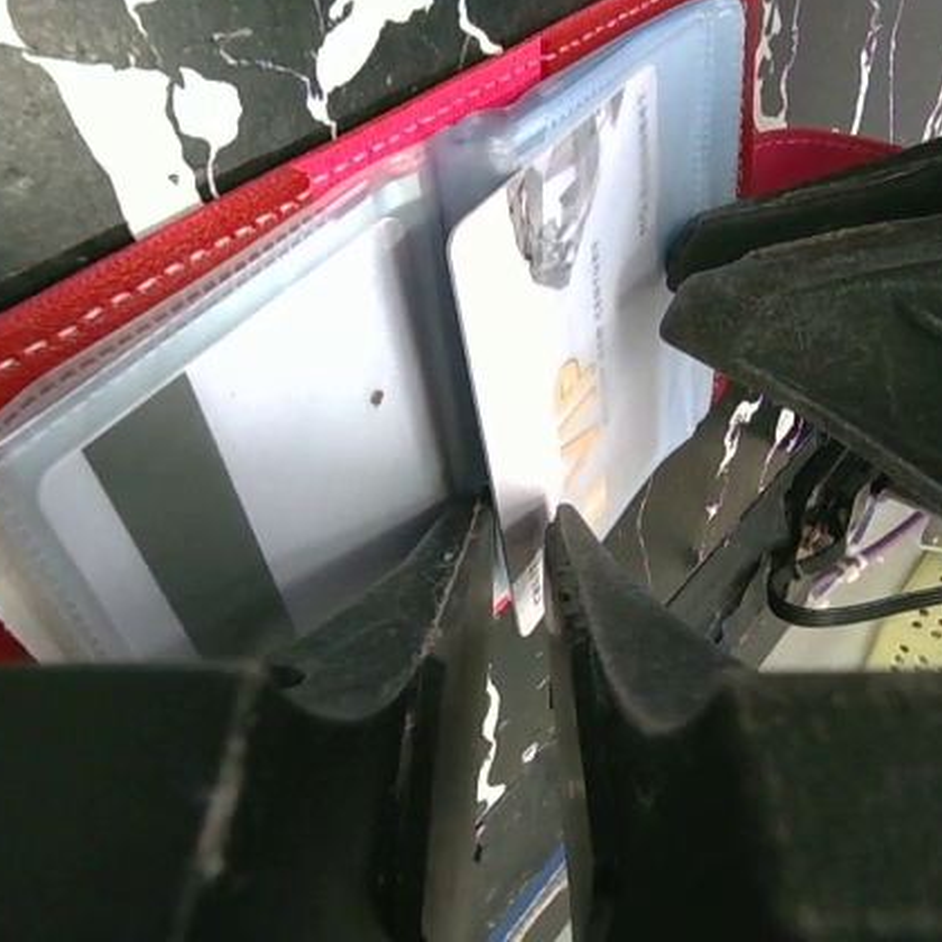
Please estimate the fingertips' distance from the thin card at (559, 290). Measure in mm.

42 millimeters

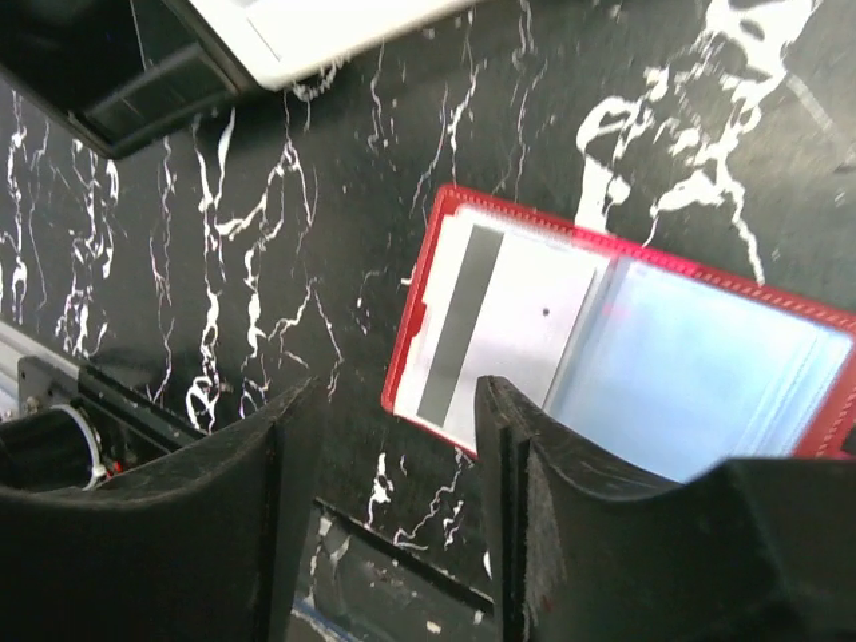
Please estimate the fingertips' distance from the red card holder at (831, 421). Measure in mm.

134 millimeters

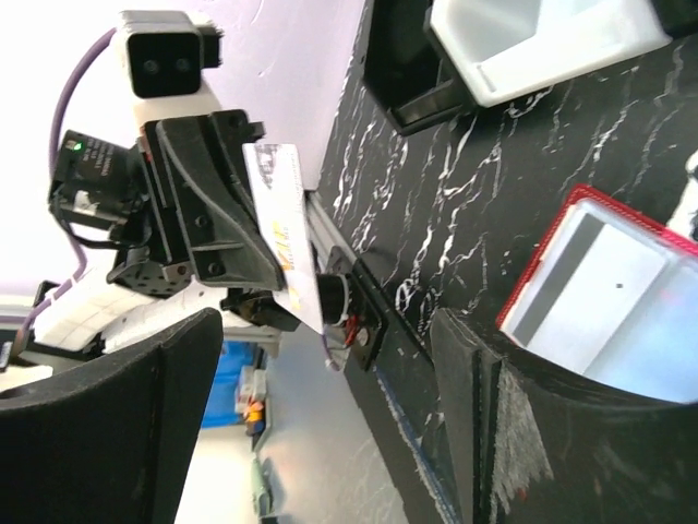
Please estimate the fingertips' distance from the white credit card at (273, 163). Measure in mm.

76 millimeters

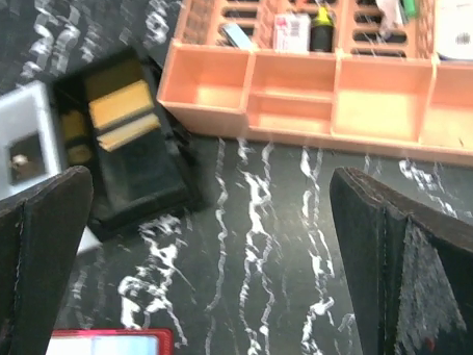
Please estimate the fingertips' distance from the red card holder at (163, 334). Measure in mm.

319 millimeters

